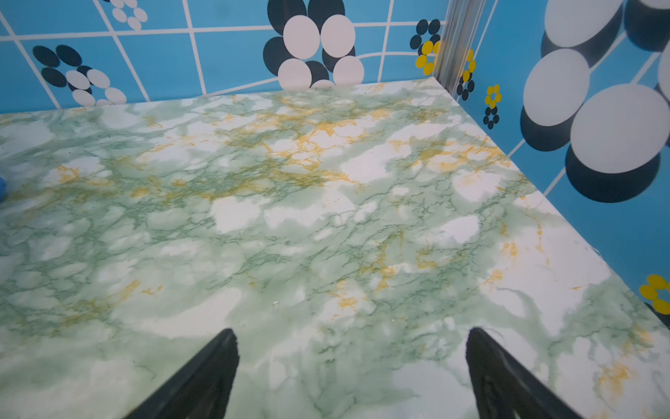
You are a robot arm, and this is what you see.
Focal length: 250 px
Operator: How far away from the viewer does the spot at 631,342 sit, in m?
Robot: Roughly 0.164 meters.
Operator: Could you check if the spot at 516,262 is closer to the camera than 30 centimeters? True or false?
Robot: True
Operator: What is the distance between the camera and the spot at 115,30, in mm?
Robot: Depth: 329 millimeters.
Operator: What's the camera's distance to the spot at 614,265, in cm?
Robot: Depth: 23.9 centimeters.
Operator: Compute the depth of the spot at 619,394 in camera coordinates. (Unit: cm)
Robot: Its depth is about 14.7 centimeters.
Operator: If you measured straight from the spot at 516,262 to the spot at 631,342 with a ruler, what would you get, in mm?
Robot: Estimated: 77 millimeters.
